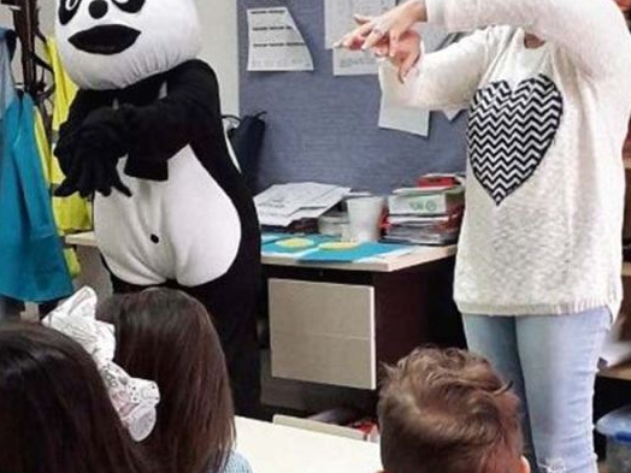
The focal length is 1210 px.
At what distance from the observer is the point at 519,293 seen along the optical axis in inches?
81.6

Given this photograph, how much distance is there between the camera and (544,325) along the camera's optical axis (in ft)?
6.74

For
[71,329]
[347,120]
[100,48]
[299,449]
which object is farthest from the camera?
[347,120]

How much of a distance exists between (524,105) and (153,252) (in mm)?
1200

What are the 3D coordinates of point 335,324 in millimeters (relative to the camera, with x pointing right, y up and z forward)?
(54, -237, 3260)

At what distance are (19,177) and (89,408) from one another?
2.73 metres

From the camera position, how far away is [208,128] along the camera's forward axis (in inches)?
115

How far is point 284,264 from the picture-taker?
329 centimetres

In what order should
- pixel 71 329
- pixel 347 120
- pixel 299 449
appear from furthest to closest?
pixel 347 120 → pixel 299 449 → pixel 71 329

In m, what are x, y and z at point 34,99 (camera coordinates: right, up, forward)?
(-0.91, 0.44, 3.88)

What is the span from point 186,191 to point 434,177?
88cm

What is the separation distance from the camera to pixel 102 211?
2.99m

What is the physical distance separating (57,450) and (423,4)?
1067 millimetres

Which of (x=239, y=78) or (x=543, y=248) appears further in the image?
(x=239, y=78)

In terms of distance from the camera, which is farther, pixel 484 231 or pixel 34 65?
pixel 34 65

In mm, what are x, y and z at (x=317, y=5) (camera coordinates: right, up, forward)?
(6, 735, 3834)

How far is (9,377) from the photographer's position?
119cm

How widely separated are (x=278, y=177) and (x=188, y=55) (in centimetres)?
104

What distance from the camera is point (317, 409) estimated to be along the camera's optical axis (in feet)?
13.0

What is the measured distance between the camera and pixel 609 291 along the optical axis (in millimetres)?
2088

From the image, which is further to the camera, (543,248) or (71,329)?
(543,248)

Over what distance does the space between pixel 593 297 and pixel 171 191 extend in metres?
1.21

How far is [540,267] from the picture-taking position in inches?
81.2
